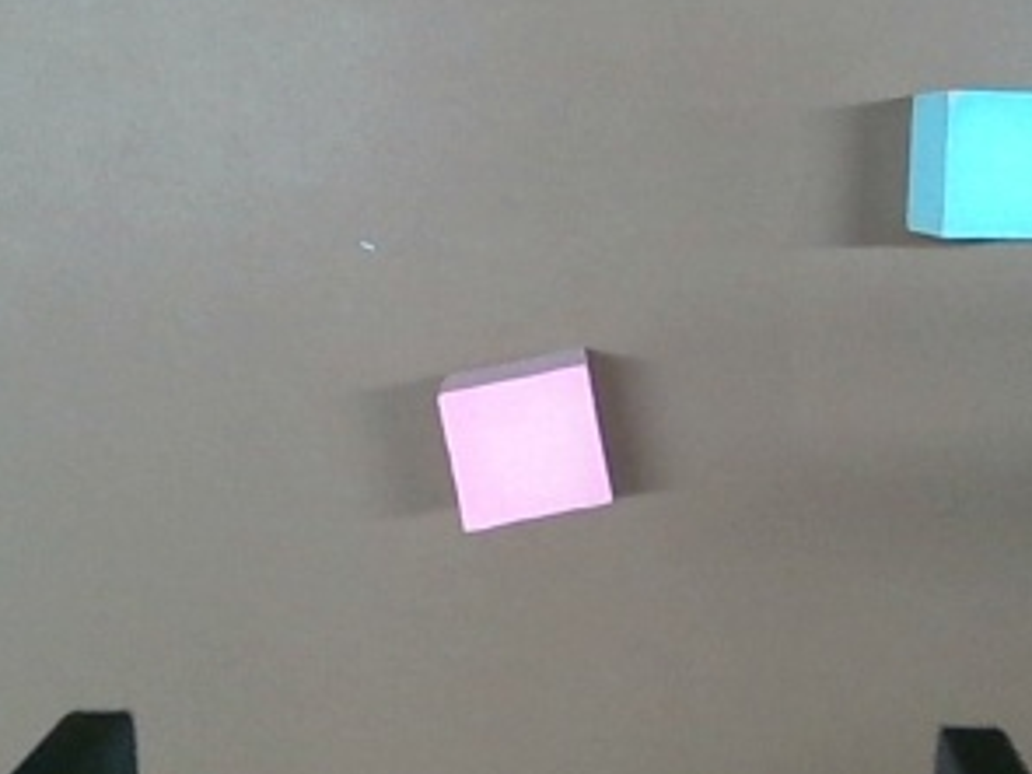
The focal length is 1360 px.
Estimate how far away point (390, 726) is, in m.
0.63
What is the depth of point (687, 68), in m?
0.61
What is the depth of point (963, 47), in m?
0.61
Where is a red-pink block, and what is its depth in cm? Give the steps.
Position in the image: (522, 432)
Edge pixels: (510, 365), (538, 517)
Apparent size = √((538 − 510)² + (517 − 365)²) = 155 px
True size ≈ 6.4 cm
Depth = focal length × true size ÷ apparent size = 1360 × 6.4 ÷ 155 = 56.2 cm
